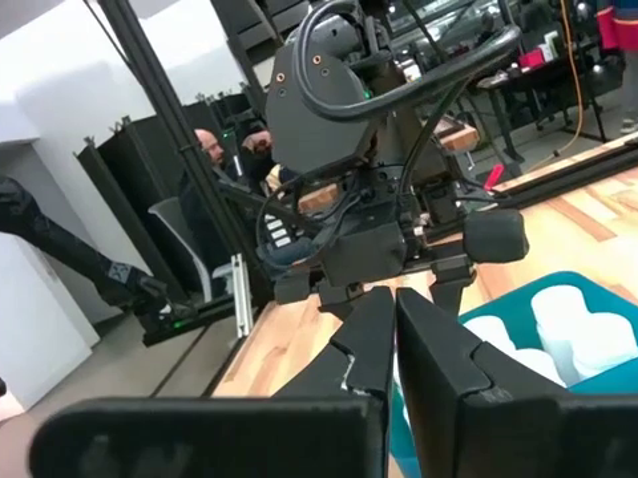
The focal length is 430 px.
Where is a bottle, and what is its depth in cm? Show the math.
Position in the image: (606, 347)
Edges: (572, 353), (631, 328)
Size in pixels = √((631 − 572)² + (353 − 328)²) = 64 px
Actual size ≈ 3.7 cm
Distance = focal length × actual size ÷ size in pixels = 430 × 3.7 ÷ 64 = 24.9 cm
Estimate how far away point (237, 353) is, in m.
0.650
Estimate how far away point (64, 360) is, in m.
3.628
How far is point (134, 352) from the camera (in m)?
3.661
